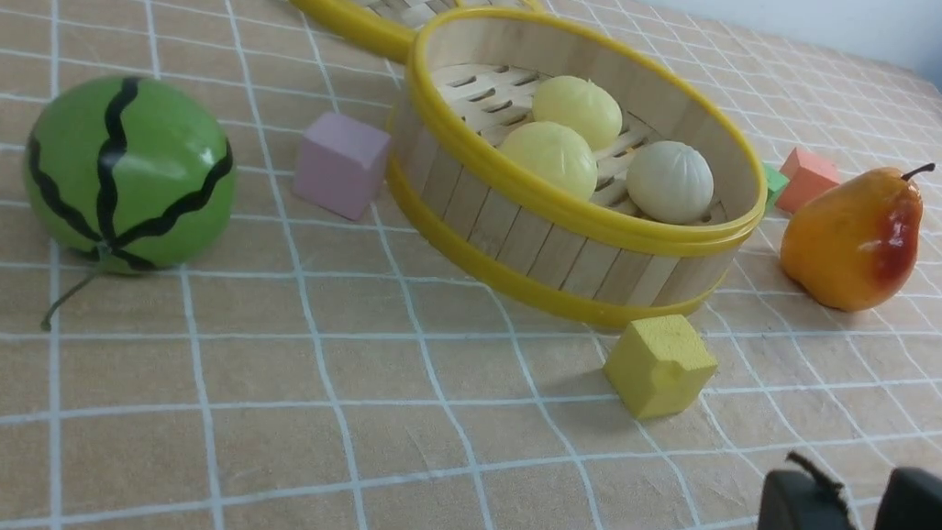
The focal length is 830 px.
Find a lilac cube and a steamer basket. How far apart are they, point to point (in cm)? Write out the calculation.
Lilac cube: pixel (342, 156), depth ≈ 40.2 cm
Steamer basket: pixel (603, 266), depth ≈ 41.4 cm
Difference across the image ≈ 13.8 cm
Depth difference = 41.4 - 40.2 = 1.2 cm
Total distance = sqrt(difference across the image^2 + depth difference^2) = sqrt(13.8^2 + 1.2^2) = 13.9 cm
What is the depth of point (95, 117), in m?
0.299
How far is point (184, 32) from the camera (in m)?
0.491
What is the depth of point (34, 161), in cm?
30.2
